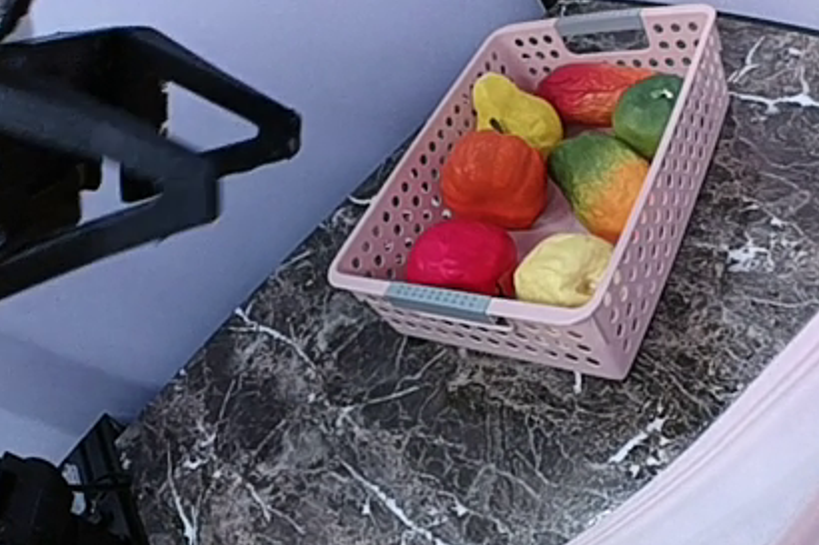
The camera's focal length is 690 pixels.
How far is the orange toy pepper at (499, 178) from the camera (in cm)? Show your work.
Actual size ~ 7.6 cm
Edges: (443, 164), (546, 191)
Size in pixels = sqrt((546 - 443)**2 + (191 - 164)**2) = 106 px
Distance from the camera = focal length * actual size / size in pixels = 690 * 7.6 / 106 = 49.5 cm
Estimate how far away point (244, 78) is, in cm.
62.3
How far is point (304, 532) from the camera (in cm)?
46.7
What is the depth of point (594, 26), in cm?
48.9
